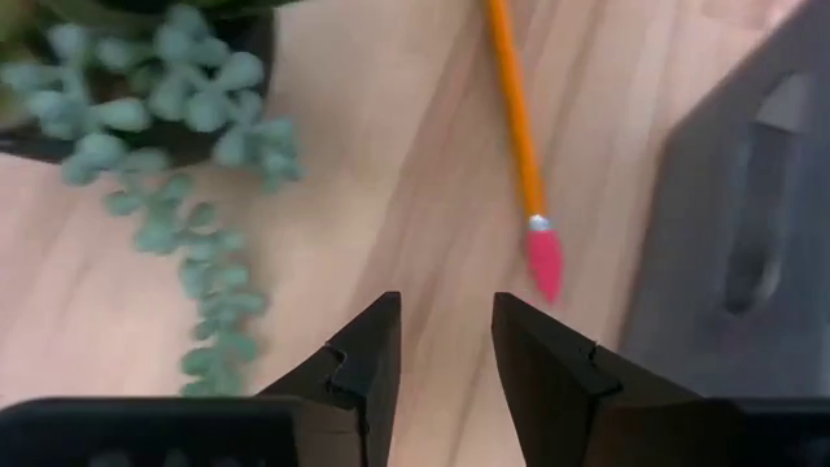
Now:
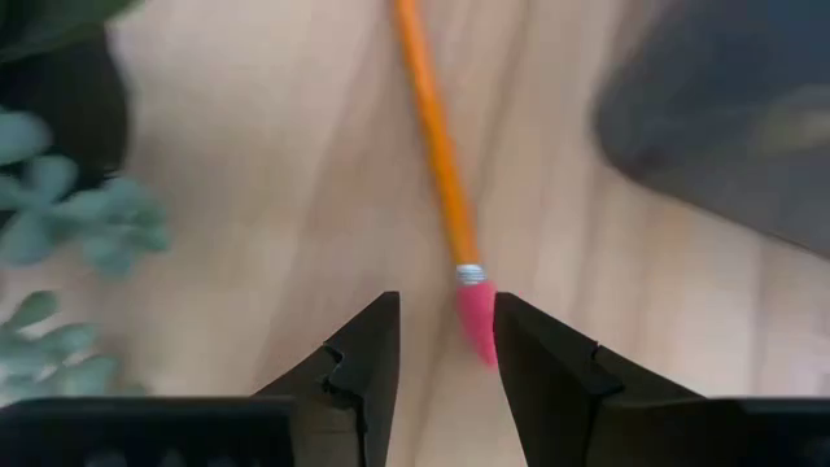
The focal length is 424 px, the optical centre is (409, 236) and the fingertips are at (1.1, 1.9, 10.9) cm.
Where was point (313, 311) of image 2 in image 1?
[403, 246]
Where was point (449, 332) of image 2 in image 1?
[518, 272]
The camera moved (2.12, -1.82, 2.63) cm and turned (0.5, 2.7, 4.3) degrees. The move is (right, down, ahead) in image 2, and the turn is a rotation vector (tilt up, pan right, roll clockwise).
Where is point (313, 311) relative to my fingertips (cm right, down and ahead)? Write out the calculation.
Match in image 1: (403, 246)
Lens distortion: small
Corrected for the turn = (403, 246) rotated by (-0.5, -2.7, -4.3) degrees = (384, 251)
Disparity in x = 384 - 313 = 71 px
Pixels from centre = 384 - 409 = -25 px
Depth = (focal length · move right - pixels from centre · move ahead) / disparity = (424 · 2.12 - (-25) · 2.63) / 71 = (898.88 - (-65.75)) / 71 = 964.63 / 71 = 13.6 cm
Right of the camera = (x - centre x) · depth / focal length = (313 - 409) · 13.6 / 424 = -3.1 cm
Down from the camera = (y - centre y) · depth / focal length = (311 - 236) · 13.6 / 424 = 2.4 cm
Offset = (right, down, depth) - fingertips = (-3.1, 2.4, 13.6) - (1.1, 1.9, 10.9) = (-4.2, 0.5, 2.7) cm
Is that point where the fingertips would close? no
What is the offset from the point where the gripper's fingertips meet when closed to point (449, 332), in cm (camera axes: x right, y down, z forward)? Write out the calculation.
Match in image 1: (518, 272)
Lens distortion: small
Corrected for the turn = (518, 272) rotated by (-0.5, -2.7, -4.3) degrees = (500, 268)
Disparity in y = 268 - 332 = -64 px
Pixels from centre = 268 - 236 = 32 px
Depth = (focal length · move down - pixels from centre · move ahead) / disparity = (424 · (-1.82) - 32 · 2.63) / (-64) = (-771.68 - 84.16) / (-64) = -855.84 / (-64) = 13.4 cm
Right of the camera = (x - centre x) · depth / focal length = (449 - 409) · 13.4 / 424 = 1.3 cm
Down from the camera = (y - centre y) · depth / focal length = (332 - 236) · 13.4 / 424 = 3.0 cm
Offset = (right, down, depth) - fingertips = (1.3, 3.0, 13.4) - (1.1, 1.9, 10.9) = (0.2, 1.1, 2.5) cm
Is that point where the fingertips would close? no
